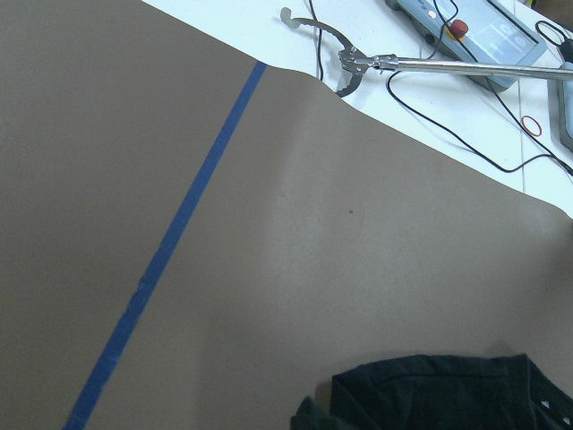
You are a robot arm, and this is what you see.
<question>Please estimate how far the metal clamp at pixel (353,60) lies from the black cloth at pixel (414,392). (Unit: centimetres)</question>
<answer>About 44.2 centimeters.</answer>
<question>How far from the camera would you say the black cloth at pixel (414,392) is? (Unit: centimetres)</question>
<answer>About 29.2 centimeters.</answer>
